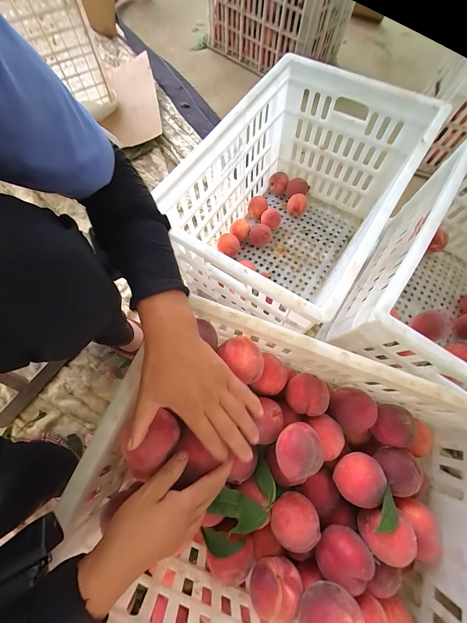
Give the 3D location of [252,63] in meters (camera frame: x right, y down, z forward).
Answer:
(0.082, -1.064, 1.032)

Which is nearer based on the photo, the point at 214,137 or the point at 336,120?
the point at 214,137

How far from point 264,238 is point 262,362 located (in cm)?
40.6

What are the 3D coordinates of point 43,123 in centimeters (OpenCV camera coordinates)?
(-13.9, -13.8, 17.6)

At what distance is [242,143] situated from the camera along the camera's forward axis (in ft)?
1.710

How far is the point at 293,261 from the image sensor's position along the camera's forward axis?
2.230 ft

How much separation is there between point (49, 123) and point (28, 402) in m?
0.593

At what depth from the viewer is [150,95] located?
0.883 metres

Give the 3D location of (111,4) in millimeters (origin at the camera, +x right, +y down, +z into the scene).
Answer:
(-449, -1127, 881)

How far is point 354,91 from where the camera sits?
0.497 metres

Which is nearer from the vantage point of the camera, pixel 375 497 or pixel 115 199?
pixel 115 199

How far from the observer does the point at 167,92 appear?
36.24 inches

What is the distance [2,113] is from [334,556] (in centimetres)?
55.4

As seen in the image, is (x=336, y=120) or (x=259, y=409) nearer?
(x=259, y=409)

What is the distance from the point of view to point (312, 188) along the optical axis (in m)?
0.745

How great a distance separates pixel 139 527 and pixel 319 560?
26.5cm

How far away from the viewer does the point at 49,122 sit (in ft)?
0.587

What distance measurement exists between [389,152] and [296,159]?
0.258m

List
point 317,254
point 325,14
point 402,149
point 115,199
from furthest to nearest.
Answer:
point 325,14 > point 317,254 > point 402,149 > point 115,199

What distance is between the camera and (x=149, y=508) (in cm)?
23.9

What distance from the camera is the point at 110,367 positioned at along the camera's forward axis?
1.923 ft

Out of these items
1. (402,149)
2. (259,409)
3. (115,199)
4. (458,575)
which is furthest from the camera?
(402,149)

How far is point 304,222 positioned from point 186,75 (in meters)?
0.929
